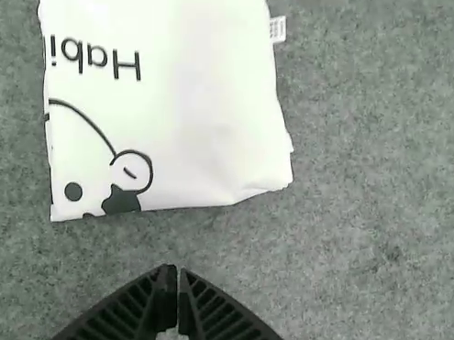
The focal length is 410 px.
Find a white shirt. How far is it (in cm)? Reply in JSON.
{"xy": [164, 91], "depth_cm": 25.7}
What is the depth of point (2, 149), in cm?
24.1
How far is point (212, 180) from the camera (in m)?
0.255
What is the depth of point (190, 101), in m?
0.258
